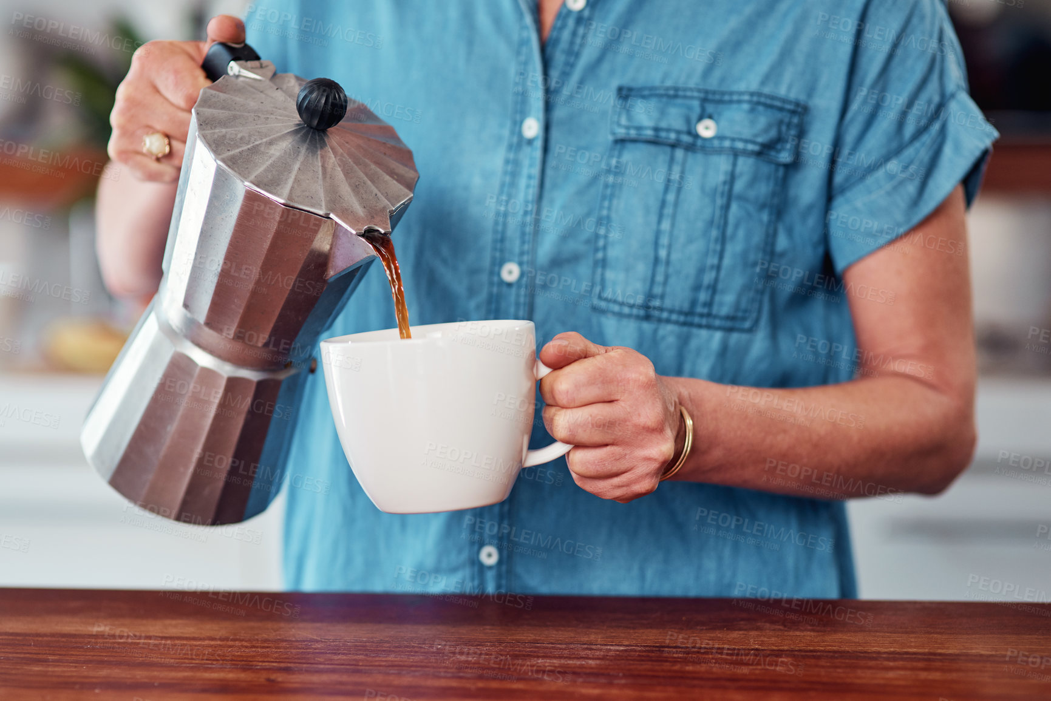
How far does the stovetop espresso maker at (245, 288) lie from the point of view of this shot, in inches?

23.1 in

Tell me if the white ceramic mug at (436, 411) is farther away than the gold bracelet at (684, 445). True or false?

False

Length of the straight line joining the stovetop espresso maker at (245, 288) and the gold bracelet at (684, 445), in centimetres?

23.9 cm

